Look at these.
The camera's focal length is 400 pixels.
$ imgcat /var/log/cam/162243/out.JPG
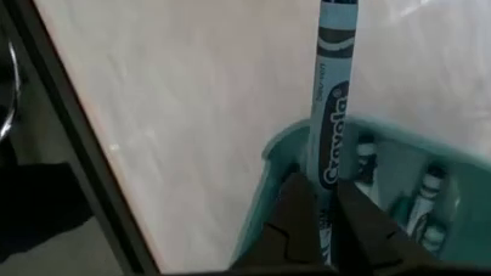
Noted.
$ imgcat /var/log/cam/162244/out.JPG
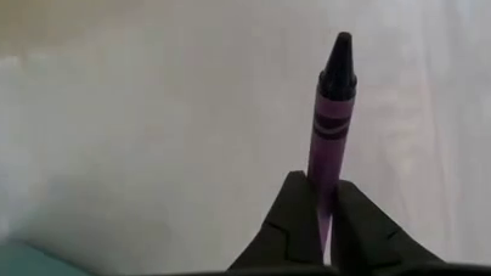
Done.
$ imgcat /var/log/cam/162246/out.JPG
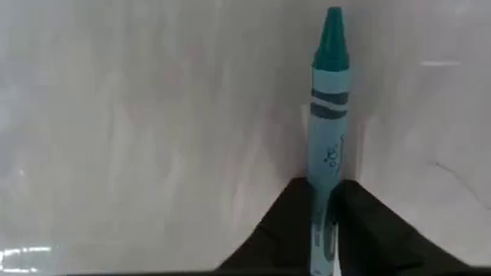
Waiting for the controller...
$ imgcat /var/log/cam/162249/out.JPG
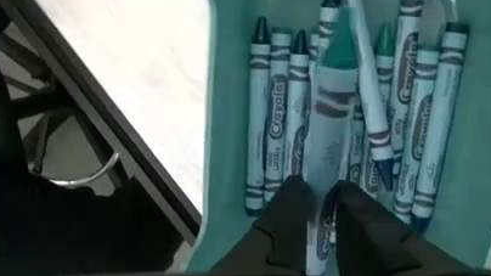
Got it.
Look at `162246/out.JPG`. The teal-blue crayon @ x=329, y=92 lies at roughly 3.2 in from the camera.
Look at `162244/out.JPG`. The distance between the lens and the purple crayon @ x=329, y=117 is 3.5 in.
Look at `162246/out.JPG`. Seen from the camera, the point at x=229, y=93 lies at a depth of 3.4 in.
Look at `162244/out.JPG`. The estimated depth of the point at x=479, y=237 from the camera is 7.9 in.
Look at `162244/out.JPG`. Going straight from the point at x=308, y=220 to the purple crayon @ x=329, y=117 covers 1.0 in.
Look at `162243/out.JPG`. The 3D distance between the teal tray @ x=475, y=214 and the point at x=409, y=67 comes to 2.9 in.
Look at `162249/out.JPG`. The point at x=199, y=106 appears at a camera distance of 7.4 in.
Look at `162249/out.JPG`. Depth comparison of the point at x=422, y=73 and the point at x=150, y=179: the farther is the point at x=150, y=179.
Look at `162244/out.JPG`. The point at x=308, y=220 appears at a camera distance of 3.0 in.
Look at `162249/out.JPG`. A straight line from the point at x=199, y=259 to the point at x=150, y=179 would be 2.4 in long.
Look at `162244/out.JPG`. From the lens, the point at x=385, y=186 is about 7.8 in away.
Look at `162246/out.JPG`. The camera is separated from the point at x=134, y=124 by 3.6 in.
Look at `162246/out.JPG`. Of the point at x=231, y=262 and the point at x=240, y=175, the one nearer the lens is the point at x=231, y=262.
